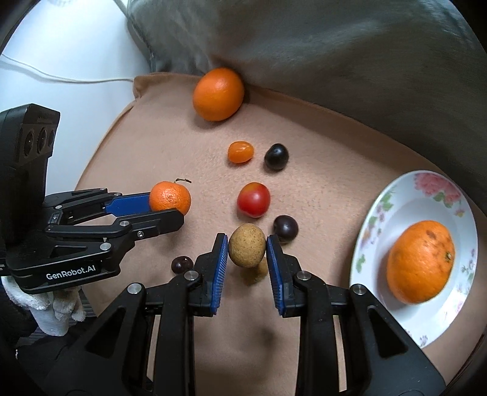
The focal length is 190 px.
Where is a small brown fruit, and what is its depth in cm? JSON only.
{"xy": [247, 249], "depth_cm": 11.4}
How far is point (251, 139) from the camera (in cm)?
21.6
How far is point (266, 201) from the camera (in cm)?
16.9
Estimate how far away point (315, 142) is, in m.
0.19
